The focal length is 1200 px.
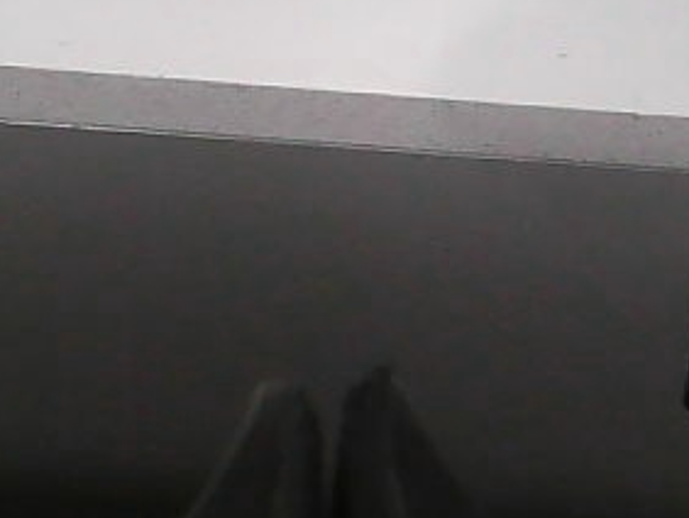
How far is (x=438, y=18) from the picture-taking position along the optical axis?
564 millimetres

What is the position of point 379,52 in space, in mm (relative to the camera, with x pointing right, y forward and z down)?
(17, 571, -99)

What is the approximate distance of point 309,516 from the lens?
89 millimetres

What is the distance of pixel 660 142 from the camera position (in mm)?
537

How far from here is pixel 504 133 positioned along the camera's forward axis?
0.532 meters

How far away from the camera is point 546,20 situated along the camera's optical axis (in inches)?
22.20

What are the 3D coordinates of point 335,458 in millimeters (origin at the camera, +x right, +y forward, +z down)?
(-1, 101, 16)

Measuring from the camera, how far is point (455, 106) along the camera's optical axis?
56.4 cm

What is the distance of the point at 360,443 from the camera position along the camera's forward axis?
10.2cm

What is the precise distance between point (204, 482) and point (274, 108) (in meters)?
0.280

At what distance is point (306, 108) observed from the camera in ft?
1.790

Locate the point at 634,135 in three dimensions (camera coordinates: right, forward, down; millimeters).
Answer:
(130, 541, -56)

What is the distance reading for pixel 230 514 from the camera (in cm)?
8.6
